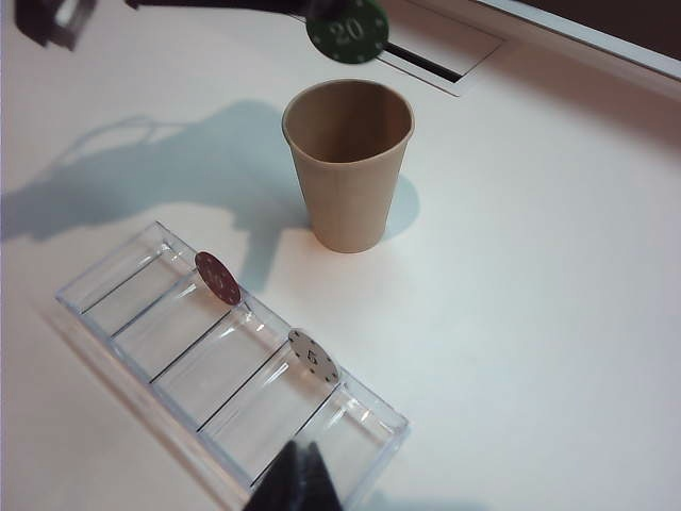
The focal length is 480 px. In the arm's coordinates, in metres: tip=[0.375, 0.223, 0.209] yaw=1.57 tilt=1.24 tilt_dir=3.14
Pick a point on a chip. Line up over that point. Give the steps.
Chip: pixel (348, 28)
Going straight down, the gripper lands: below the picture
Error right in the picture ≈ 0.005 m
Error up in the picture ≈ 0.188 m
Picture right, in the arm's axes = (cos(yaw), sin(yaw)) = (cos(1.57), sin(1.57)) = (0.001, 1.000)
Picture up, in the arm's axes = (-sin(yaw), cos(yaw)) = (-1.000, 0.001)
Move = error right * picture right + error up * picture up = 0.005 * (0.001, 1.000) + 0.188 * (-1.000, 0.001) = (-0.188, 0.005) m
Goal = tip + move = (0.375, 0.223) + (-0.188, 0.005) = (0.187, 0.228) m
Distance to move = sqrt((-0.188)^2 + 0.005^2) = 0.188 m
Lined up before moving (within 0.02 m)? 0.188 >= 0.02, so no
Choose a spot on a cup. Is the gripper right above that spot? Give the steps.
Cup: pixel (350, 169)
Going straight down, the gripper lands: below the picture
Error right in the picture ≈ 0.008 m
Error up in the picture ≈ 0.167 m
Picture right, in the arm's axes = (cos(yaw), sin(yaw)) = (cos(1.57), sin(1.57)) = (0.001, 1.000)
Picture up, in the arm's axes = (-sin(yaw), cos(yaw)) = (-1.000, 0.001)
Move = error right * picture right + error up * picture up = 0.008 * (0.001, 1.000) + 0.167 * (-1.000, 0.001) = (-0.167, 0.008) m
Goal = tip + move = (0.375, 0.223) + (-0.167, 0.008) = (0.208, 0.231) m
Distance to move = sqrt((-0.167)^2 + 0.008^2) = 0.167 m
Lined up (within 0.02 m)? 0.167 >= 0.02, so no
